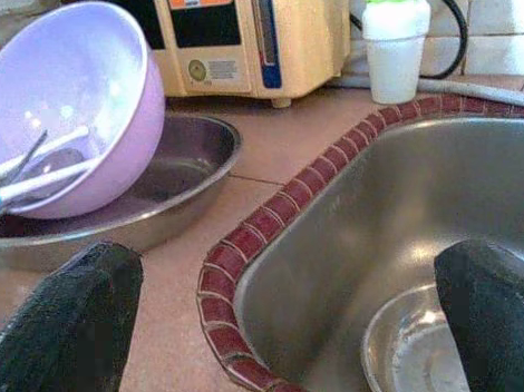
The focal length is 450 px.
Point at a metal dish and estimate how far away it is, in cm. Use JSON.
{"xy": [182, 180], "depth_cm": 30.6}
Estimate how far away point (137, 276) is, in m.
0.096
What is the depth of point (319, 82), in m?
0.391
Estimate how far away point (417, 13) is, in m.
0.348
